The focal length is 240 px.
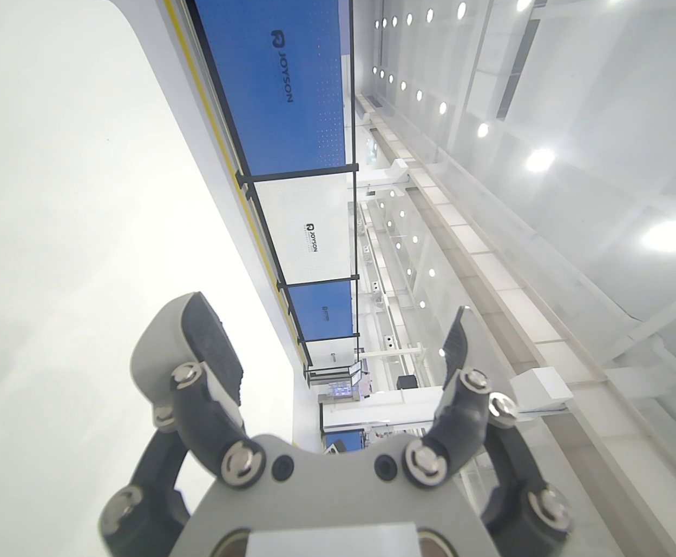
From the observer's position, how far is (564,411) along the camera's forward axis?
2677 mm

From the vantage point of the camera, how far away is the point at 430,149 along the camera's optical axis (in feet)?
17.20

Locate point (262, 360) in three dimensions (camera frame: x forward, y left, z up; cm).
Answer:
(62.1, 19.9, -21.7)

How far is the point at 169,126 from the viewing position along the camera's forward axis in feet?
1.00

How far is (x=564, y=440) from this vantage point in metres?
2.75

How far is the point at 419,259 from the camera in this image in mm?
5396

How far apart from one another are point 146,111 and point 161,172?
63mm

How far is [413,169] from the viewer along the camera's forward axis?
549.6 cm

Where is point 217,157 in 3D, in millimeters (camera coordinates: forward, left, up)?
(1585, 803, 802)

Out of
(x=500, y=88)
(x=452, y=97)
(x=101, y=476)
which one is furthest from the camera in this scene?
(x=452, y=97)

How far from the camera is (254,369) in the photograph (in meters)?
0.56

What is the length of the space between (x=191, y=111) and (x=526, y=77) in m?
4.14

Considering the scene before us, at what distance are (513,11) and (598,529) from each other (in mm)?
6066

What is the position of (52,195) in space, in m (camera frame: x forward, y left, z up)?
(0.169, 0.207, 0.060)

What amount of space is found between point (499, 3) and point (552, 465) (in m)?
6.00

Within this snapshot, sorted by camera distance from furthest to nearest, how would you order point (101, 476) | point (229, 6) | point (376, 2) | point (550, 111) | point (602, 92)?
point (376, 2), point (550, 111), point (602, 92), point (229, 6), point (101, 476)

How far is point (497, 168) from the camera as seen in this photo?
3.77 metres

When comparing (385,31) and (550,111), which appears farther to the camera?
(385,31)

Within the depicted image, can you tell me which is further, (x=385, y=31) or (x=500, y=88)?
(x=385, y=31)

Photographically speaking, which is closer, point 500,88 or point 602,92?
point 602,92

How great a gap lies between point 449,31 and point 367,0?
2.81 metres

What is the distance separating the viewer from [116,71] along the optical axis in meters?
0.23

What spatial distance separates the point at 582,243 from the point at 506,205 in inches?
44.67
